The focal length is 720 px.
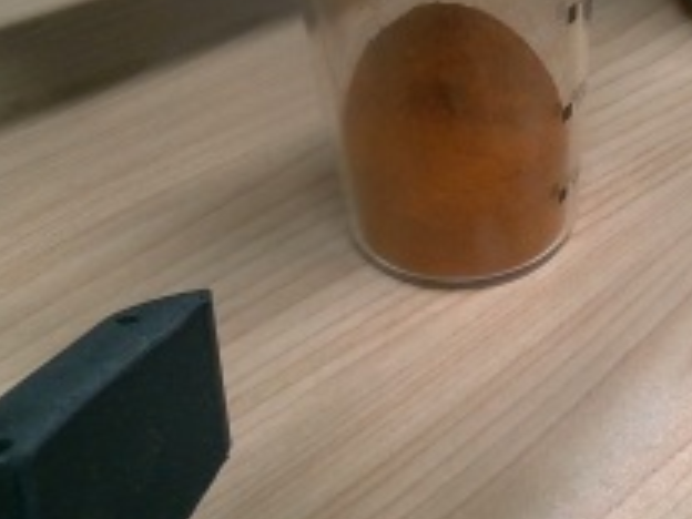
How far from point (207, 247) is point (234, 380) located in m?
0.04

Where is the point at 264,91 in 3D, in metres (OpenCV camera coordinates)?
(-0.020, -0.044, 0.195)

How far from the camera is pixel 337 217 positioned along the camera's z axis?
0.15 m

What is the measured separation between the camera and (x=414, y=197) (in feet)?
0.40

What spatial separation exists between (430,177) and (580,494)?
0.180 feet

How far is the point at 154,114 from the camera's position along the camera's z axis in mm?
193

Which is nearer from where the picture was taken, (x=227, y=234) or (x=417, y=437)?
(x=417, y=437)

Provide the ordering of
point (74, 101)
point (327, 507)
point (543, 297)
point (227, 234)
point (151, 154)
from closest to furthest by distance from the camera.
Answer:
point (327, 507) → point (543, 297) → point (227, 234) → point (151, 154) → point (74, 101)

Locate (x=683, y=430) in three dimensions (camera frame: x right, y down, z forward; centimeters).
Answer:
(5.2, 2.6, 10.3)

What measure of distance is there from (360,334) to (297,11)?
137 mm

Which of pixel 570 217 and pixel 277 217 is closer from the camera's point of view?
pixel 570 217

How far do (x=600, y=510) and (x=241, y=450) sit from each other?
5.5cm

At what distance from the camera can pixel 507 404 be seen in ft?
0.37

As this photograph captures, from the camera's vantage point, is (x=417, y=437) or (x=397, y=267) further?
(x=397, y=267)

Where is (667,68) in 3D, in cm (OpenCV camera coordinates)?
(8.5, -5.1, 18.1)

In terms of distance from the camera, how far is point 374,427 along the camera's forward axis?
114 mm

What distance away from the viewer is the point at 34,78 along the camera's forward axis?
8.51 inches

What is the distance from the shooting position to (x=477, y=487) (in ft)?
0.34

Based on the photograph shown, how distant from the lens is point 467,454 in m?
0.11

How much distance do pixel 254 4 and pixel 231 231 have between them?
0.367ft

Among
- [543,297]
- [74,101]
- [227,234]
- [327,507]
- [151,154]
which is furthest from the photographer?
[74,101]

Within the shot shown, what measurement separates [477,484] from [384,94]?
6.0cm

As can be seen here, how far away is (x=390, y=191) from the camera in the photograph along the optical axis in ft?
0.41
